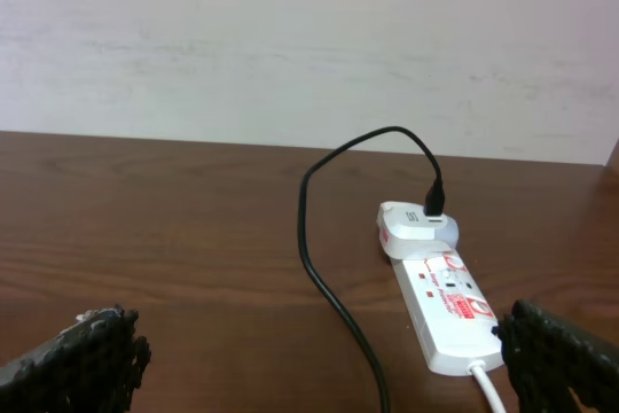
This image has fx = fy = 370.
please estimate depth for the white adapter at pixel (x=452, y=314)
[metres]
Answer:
0.295 m.
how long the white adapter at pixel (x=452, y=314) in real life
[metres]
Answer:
0.157 m.
